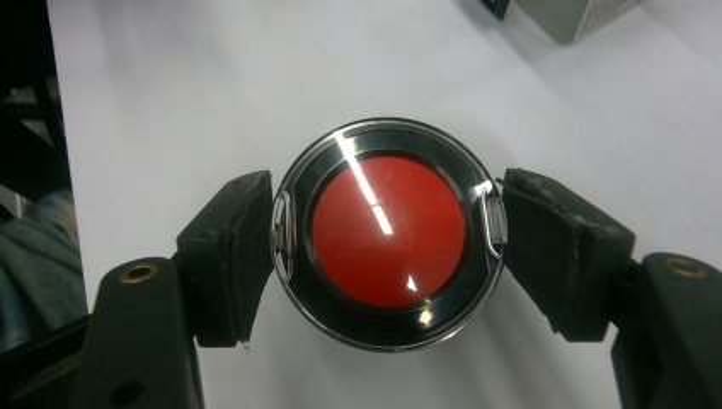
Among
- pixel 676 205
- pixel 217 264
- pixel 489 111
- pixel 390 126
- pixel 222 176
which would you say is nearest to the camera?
pixel 217 264

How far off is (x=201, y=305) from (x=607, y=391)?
10.9cm

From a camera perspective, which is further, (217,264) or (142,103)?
(142,103)

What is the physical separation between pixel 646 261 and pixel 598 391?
0.058 metres

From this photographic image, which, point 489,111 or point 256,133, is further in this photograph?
point 256,133

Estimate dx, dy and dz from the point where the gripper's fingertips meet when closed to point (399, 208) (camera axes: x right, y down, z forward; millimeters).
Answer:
(0, -6, -27)

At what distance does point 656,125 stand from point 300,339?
0.463 feet

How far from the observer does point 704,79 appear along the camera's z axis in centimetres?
12.6

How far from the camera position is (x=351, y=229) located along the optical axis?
85mm

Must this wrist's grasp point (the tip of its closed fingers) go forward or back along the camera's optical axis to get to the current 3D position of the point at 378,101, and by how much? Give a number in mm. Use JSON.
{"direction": "forward", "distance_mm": 41}

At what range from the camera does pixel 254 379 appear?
0.127 meters

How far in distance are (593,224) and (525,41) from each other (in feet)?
0.352

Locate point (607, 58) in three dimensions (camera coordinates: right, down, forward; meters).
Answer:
(0.092, -0.054, 0.136)

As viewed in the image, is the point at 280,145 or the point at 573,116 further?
the point at 280,145

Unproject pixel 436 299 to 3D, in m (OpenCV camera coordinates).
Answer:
(0.017, 0.021, 0.083)

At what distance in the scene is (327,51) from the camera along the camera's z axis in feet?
0.558

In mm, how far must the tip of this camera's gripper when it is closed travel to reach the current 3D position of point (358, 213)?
28

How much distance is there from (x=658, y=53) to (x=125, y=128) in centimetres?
23.3

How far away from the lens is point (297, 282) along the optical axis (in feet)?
0.281

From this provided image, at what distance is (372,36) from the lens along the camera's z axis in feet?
0.547

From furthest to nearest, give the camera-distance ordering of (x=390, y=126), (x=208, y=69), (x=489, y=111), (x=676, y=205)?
(x=208, y=69)
(x=489, y=111)
(x=676, y=205)
(x=390, y=126)

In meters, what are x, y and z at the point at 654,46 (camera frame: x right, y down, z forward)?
(0.107, -0.057, 0.134)

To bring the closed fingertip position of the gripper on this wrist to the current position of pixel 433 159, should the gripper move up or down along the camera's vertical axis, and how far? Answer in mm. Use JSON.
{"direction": "up", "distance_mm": 17}

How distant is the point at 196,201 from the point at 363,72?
0.091m

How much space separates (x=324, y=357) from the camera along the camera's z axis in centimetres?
12.4

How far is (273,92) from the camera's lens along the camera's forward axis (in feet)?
0.557

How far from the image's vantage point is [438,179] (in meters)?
0.087
